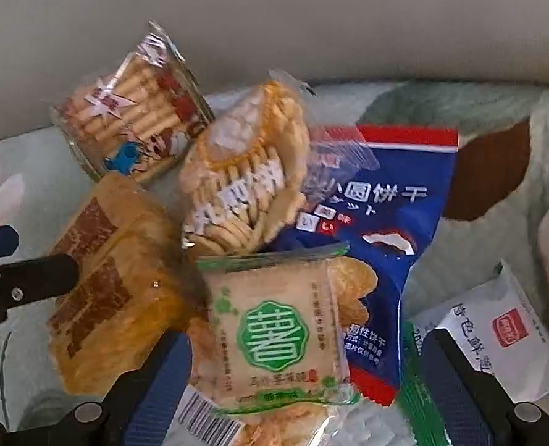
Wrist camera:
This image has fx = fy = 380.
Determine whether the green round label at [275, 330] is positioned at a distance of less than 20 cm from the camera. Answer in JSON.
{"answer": true}
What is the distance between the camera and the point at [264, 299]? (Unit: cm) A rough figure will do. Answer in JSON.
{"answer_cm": 14}
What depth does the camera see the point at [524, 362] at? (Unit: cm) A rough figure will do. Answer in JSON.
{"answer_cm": 13}
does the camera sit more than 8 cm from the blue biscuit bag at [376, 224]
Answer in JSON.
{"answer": true}
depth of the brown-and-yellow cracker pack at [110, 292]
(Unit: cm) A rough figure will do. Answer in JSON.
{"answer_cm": 16}
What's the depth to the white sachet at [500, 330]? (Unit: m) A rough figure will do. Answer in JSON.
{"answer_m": 0.14}
